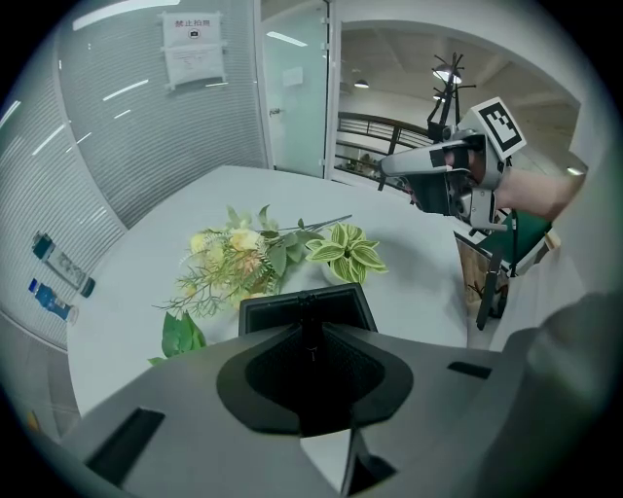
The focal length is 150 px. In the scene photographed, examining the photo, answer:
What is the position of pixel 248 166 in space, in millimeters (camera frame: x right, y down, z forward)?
(-476, -630, 978)

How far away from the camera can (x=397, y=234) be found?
0.993 feet

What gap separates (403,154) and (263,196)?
0.37 metres

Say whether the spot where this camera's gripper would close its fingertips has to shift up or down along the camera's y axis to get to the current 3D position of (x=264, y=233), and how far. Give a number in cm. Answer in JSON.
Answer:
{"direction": "up", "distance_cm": 8.0}

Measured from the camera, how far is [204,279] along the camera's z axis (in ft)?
0.51

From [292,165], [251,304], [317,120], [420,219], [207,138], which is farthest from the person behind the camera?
[292,165]

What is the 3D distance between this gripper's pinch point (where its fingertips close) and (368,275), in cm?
15.7

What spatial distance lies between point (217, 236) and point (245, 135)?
1027mm

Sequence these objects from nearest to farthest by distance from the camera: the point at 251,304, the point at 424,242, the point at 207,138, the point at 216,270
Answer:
the point at 251,304 < the point at 216,270 < the point at 424,242 < the point at 207,138

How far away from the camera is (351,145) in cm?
160.9

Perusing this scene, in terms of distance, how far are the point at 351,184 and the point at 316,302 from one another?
2.12 m

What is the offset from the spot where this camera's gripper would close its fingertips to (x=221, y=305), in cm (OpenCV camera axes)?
(-11.1, 1.2, 3.7)

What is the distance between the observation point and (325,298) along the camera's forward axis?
10.6cm

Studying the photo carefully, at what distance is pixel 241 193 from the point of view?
16.79 inches

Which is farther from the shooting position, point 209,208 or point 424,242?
point 209,208

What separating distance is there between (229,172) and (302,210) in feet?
1.55

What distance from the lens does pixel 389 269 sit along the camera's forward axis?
244 millimetres

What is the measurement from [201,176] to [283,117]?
1563 mm

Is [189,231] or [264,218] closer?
[264,218]

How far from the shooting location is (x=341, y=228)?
0.19 meters

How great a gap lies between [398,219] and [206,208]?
542mm

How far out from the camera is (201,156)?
67.0 centimetres

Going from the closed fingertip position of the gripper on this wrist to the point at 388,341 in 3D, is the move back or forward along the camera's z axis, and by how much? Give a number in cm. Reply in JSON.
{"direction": "back", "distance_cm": 4.9}

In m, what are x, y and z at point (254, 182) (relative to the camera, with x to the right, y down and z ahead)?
(-0.202, -0.239, 0.475)

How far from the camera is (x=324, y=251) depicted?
0.18 metres

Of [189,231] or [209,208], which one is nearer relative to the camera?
[189,231]

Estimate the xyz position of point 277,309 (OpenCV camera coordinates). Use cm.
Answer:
(-2.4, 4.4, 10.1)
